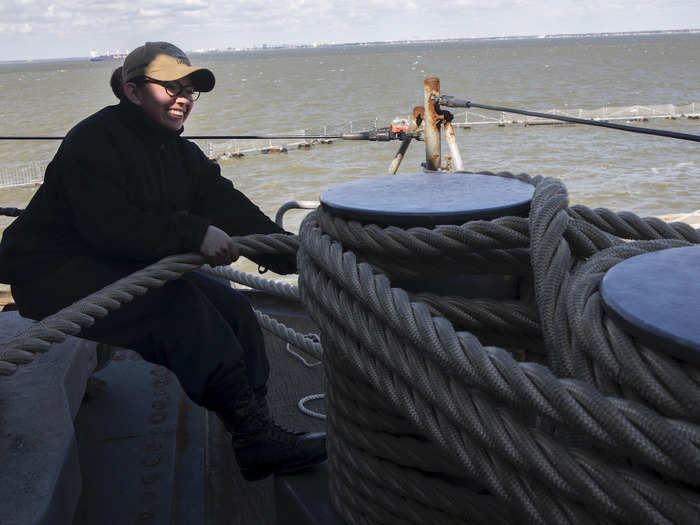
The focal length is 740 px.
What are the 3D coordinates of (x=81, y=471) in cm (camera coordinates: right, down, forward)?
(-70, 55, 193)

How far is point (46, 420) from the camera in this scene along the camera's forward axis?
1.70 m

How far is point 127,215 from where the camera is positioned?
6.14 feet

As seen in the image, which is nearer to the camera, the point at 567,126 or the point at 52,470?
the point at 52,470

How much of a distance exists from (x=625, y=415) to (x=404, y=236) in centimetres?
41

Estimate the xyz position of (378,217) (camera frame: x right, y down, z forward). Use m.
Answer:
(0.04, -0.07, 1.12)

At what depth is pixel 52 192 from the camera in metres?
1.99

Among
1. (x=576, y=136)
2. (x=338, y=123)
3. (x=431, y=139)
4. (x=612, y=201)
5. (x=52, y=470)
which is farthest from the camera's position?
(x=338, y=123)

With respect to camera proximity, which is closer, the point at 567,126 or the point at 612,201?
the point at 612,201

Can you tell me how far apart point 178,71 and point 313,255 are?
110 cm

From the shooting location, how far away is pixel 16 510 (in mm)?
1381

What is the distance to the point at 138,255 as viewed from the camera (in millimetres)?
1886

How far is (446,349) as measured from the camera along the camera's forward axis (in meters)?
0.88

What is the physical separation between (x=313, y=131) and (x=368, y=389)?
2945cm

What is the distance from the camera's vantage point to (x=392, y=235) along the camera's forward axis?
3.52ft

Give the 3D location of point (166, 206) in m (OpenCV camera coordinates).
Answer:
(-0.52, -0.16, 2.11)

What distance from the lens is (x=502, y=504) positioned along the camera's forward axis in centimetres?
110

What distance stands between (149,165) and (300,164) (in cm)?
2194

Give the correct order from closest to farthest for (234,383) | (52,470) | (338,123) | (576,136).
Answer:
(52,470) → (234,383) → (576,136) → (338,123)

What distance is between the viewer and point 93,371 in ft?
7.62

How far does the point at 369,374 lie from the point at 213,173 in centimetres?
141

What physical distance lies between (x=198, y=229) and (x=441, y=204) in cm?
88
